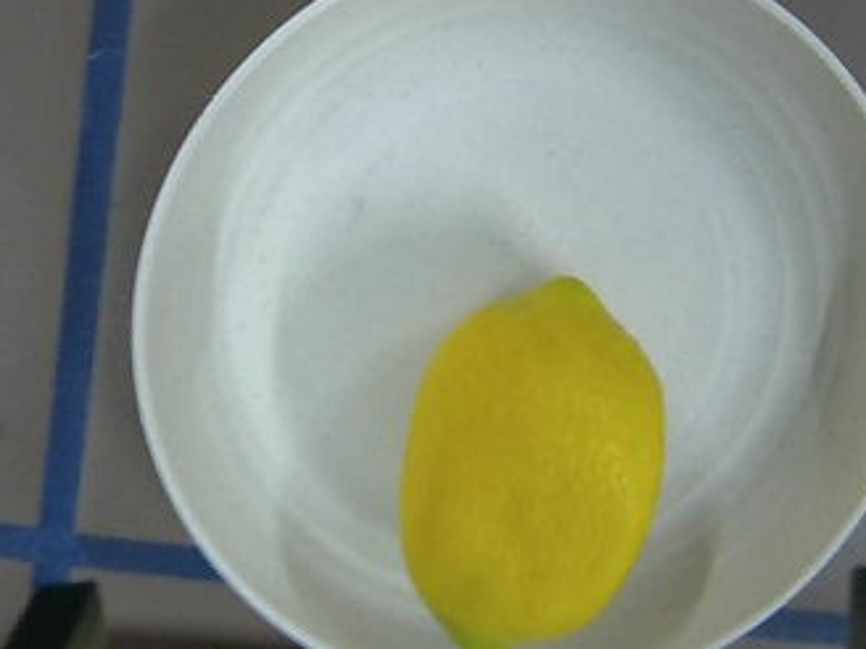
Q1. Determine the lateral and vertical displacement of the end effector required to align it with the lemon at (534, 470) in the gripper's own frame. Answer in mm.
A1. 23 mm to the right; 25 mm down

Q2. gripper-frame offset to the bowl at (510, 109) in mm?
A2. 22 mm to the right; 53 mm up; 165 mm forward

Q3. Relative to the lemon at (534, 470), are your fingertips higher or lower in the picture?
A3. lower

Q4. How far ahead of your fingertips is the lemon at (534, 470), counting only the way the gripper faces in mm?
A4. 114 mm

